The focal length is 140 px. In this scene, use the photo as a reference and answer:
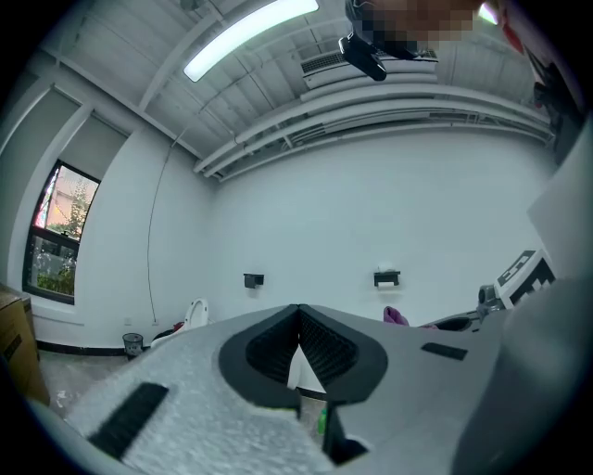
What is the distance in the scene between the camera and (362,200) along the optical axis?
1.115 metres

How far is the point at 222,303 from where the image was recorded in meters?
1.409

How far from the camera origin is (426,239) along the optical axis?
0.826 metres

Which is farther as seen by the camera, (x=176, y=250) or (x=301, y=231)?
(x=176, y=250)

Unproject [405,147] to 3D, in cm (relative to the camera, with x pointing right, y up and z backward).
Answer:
(109.8, 89.2, -106.0)

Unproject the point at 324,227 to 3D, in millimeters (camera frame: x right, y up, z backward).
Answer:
(242, 73, -1190)

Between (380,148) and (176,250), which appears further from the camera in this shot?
(176,250)

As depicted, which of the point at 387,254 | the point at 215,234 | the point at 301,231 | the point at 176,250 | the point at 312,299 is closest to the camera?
the point at 387,254

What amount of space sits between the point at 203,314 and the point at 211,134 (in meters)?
2.270

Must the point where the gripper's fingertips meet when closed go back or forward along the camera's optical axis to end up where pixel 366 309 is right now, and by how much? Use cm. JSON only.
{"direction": "forward", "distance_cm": 76.8}

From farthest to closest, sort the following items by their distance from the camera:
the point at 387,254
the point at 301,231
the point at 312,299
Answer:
the point at 301,231, the point at 312,299, the point at 387,254

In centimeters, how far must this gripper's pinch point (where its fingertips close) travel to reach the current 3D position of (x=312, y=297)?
105.3

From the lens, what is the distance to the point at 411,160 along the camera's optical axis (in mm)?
1007

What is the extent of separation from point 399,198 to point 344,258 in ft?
2.280

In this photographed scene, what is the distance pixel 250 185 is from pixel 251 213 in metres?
0.473

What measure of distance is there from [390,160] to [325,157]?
0.674m

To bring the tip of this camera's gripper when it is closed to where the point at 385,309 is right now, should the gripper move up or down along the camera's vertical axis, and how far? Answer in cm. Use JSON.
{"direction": "down", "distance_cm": 4.3}

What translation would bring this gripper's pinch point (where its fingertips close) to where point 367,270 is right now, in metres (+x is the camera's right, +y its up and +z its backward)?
(0.517, -0.202, -0.848)

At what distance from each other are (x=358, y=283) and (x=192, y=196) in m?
2.326

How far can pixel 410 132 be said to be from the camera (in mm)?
1072

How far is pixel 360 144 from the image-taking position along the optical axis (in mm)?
1277

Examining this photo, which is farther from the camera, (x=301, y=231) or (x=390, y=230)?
(x=301, y=231)

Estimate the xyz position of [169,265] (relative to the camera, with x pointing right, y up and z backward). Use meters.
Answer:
(-1.563, -0.364, -1.341)

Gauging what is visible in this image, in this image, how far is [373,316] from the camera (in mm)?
841

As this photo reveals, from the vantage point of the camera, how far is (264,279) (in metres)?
1.284

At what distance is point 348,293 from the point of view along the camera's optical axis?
0.963 m

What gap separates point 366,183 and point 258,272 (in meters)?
1.319
